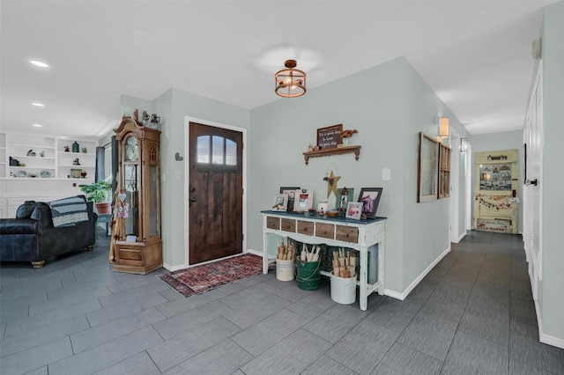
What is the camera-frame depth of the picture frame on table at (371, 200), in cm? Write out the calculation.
Opposite edges: (377, 187), (368, 218)
Real size parallel to the image plane ≈ 34.3 cm
Apparent size = sqrt((377 - 368)^2 + (218 - 187)^2) = 32 px
Focal length ≈ 250 px
Distance = focal length * real size / apparent size = 250 * 34.3 / 32 = 268.0 cm
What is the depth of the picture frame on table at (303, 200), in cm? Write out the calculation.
Opposite edges: (302, 189), (302, 211)
Real size parallel to the image plane ≈ 29.5 cm
Apparent size = 211 - 189 = 22 px
Distance = focal length * real size / apparent size = 250 * 29.5 / 22 = 335.2 cm
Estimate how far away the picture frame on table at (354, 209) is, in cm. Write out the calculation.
Opposite edges: (355, 201), (353, 219)
Real size parallel to the image plane ≈ 18.1 cm
Apparent size = sqrt((355 - 353)^2 + (219 - 201)^2) = 18 px
Distance = focal length * real size / apparent size = 250 * 18.1 / 18 = 251.4 cm
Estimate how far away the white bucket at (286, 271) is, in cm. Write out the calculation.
Opposite edges: (285, 260), (285, 281)
Real size parallel to the image plane ≈ 26.3 cm
Apparent size = 281 - 260 = 21 px
Distance = focal length * real size / apparent size = 250 * 26.3 / 21 = 313.1 cm
